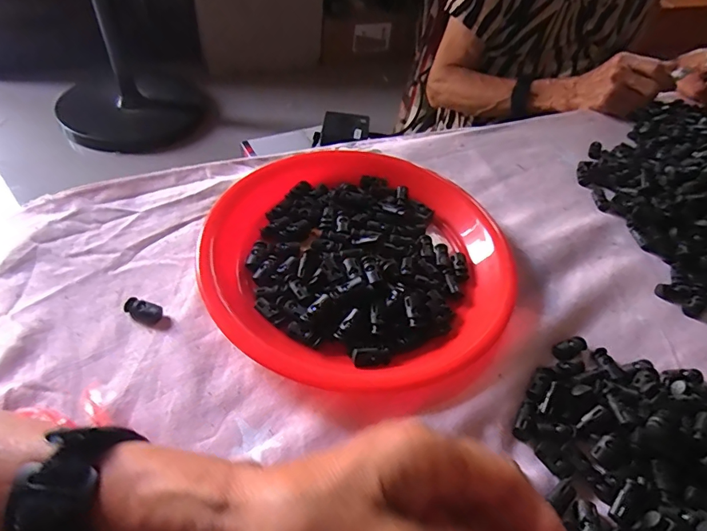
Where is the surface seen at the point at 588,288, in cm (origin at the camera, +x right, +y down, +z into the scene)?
(21.0, 2.0, 40.8)

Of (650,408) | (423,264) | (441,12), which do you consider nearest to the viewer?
(650,408)

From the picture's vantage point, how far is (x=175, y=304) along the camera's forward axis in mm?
359

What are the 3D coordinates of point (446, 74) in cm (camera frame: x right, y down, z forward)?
(15.5, -31.7, 75.7)

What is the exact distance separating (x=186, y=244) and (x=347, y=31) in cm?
136.4

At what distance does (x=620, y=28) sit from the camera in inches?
30.83

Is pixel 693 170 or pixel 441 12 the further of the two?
pixel 441 12

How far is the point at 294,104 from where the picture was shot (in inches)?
58.65

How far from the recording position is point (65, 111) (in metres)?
1.184

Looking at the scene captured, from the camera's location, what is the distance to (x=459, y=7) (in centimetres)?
70.7

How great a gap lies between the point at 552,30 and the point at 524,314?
0.566 m

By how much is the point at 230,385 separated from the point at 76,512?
5.29 inches

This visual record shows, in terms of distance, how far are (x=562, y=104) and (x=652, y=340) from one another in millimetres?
414

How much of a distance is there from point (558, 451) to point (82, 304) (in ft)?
1.172

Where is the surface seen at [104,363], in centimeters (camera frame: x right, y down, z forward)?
(-17.4, 6.8, 31.8)

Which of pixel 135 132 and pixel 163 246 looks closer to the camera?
pixel 163 246

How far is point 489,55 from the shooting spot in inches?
30.05

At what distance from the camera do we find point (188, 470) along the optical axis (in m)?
0.189

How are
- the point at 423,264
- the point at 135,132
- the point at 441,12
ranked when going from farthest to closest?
the point at 135,132
the point at 441,12
the point at 423,264

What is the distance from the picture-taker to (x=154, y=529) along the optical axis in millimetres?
179

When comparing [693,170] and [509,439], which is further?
[693,170]

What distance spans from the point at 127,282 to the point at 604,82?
623 millimetres

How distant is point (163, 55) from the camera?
1382 millimetres
